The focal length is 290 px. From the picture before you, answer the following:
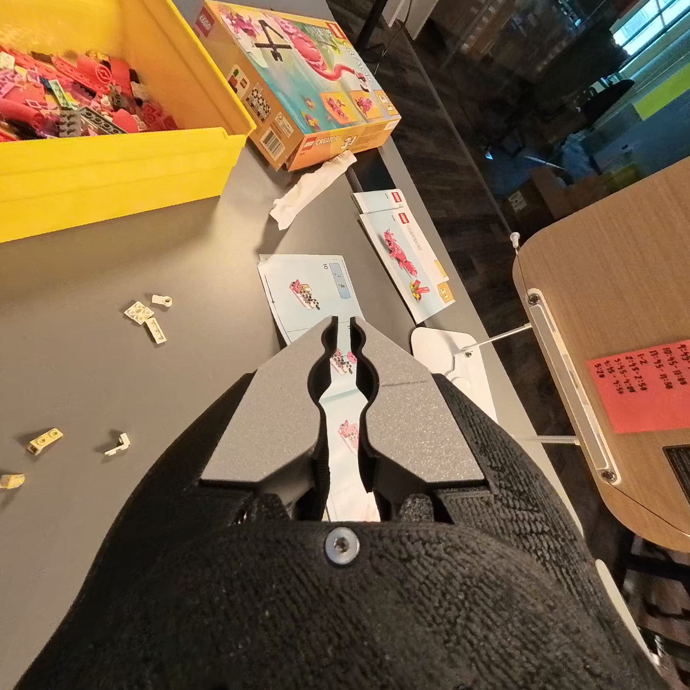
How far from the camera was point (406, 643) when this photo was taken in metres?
0.040

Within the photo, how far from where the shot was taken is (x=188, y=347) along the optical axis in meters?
0.281

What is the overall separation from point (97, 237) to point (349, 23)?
9.792 ft

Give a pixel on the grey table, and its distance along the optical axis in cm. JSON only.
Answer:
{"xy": [112, 373], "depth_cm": 24.5}

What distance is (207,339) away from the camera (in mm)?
293

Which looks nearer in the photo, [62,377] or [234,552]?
[234,552]

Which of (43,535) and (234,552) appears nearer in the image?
(234,552)

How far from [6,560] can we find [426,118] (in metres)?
3.017

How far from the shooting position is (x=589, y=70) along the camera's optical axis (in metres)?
2.507

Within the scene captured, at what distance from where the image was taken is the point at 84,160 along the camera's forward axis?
20.5cm

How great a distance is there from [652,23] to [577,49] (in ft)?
7.787

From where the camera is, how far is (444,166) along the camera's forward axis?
2213mm

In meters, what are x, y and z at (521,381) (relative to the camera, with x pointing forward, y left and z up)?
(1.823, -1.112, -0.232)

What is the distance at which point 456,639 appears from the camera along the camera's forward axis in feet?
0.132

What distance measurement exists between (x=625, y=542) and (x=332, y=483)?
2614 millimetres

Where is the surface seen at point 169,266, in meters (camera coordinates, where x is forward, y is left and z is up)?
(0.296, 0.179, 0.081)

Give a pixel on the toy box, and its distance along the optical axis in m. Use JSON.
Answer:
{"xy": [306, 86], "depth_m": 0.396}

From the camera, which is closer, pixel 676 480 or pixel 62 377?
pixel 62 377

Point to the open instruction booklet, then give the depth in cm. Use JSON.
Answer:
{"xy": [306, 291], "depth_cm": 37.2}

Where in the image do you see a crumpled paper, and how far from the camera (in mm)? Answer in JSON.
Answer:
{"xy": [309, 190], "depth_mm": 415}

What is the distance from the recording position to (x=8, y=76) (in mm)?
264
